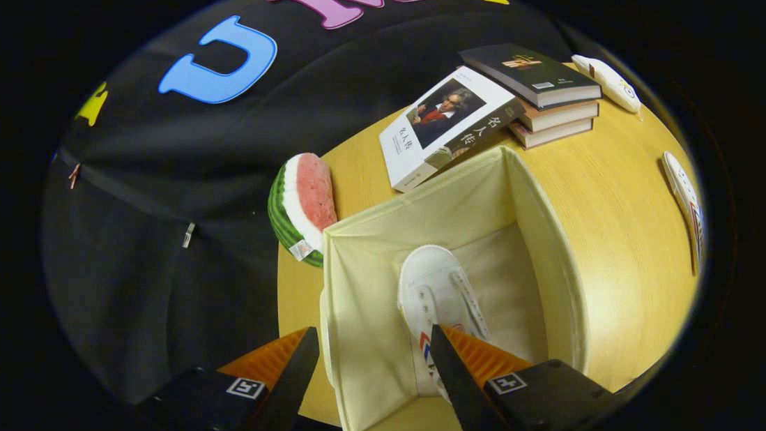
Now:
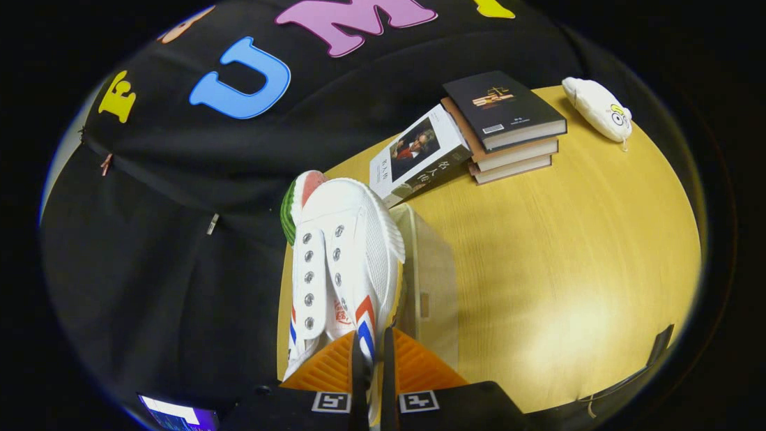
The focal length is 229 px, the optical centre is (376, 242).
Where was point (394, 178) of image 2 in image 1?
[425, 144]
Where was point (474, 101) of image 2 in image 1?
[504, 63]
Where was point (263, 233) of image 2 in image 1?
[247, 241]
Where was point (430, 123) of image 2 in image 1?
[459, 83]
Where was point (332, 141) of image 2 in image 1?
[323, 123]
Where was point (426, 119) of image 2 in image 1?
[452, 80]
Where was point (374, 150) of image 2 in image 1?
[378, 126]
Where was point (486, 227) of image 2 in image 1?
[551, 196]
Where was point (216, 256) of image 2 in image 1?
[196, 273]
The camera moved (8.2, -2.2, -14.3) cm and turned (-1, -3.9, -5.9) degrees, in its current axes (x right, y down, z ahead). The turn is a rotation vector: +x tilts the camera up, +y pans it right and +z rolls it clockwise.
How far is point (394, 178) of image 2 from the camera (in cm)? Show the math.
Same point in image 1: (425, 144)
Lens distortion: too large to triangulate
Depth ≈ 46.8 cm
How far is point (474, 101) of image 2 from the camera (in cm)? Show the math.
Same point in image 1: (504, 63)
Lens distortion: too large to triangulate
Depth ≈ 34.2 cm
